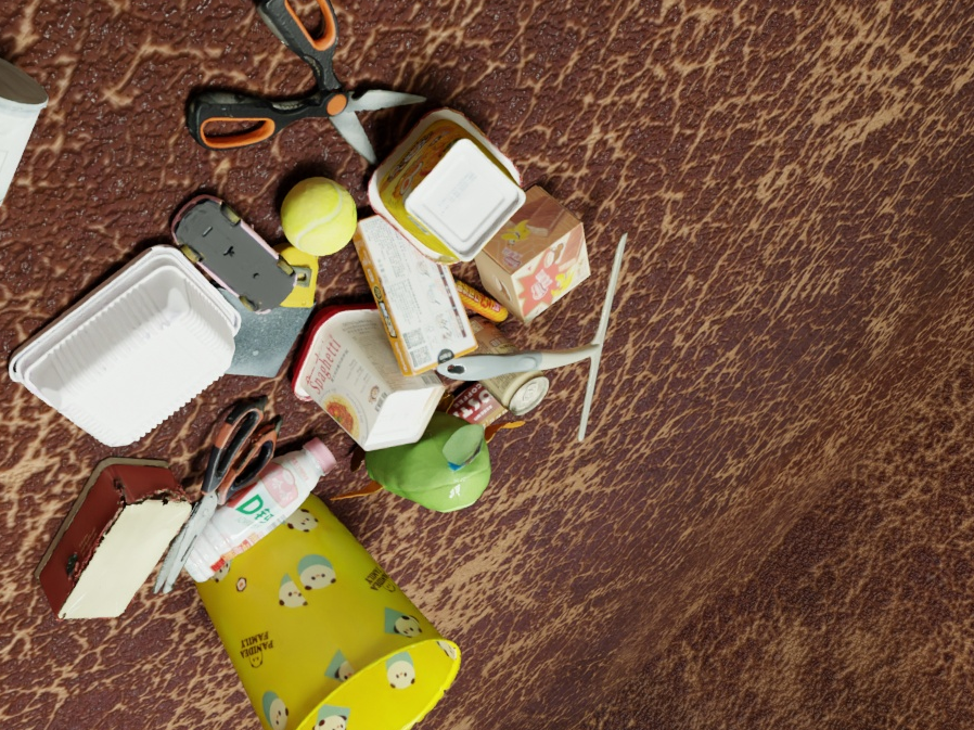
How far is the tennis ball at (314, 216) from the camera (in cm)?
84.9
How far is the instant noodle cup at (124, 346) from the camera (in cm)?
83.7
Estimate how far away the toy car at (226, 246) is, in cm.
83.4
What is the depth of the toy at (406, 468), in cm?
107.5
